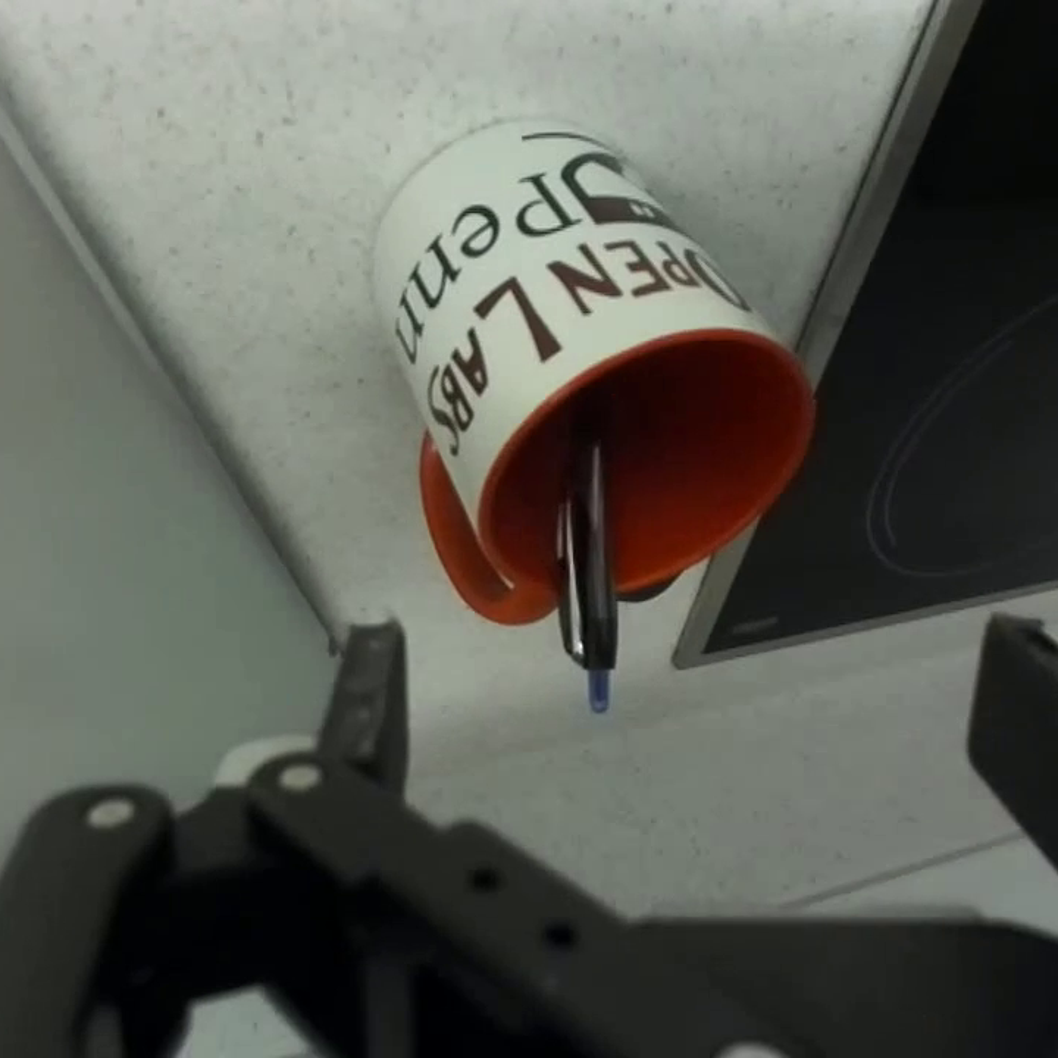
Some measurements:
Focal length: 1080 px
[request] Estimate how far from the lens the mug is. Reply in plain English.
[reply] Estimated at 24 cm.
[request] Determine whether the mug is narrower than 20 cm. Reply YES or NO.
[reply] YES
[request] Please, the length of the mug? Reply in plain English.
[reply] I'd say 12 cm.
